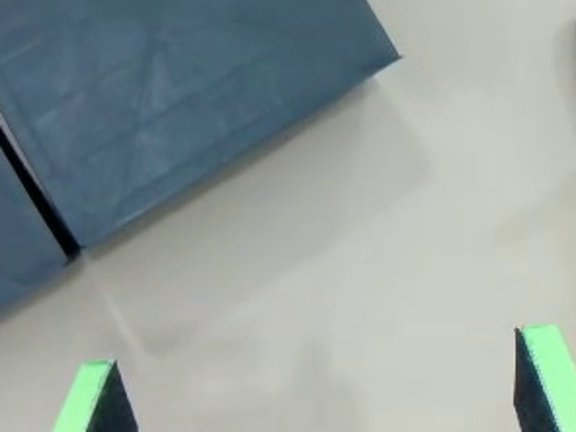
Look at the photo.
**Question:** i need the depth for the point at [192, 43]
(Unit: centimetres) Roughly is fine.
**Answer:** around 38 cm

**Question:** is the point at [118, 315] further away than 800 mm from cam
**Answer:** no

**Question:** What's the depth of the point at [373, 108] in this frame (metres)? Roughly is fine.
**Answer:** around 0.47 m

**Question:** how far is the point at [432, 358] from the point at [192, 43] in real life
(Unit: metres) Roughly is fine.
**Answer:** around 0.24 m

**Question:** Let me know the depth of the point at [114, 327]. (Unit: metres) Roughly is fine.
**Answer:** around 0.42 m

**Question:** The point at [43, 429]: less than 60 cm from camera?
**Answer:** yes

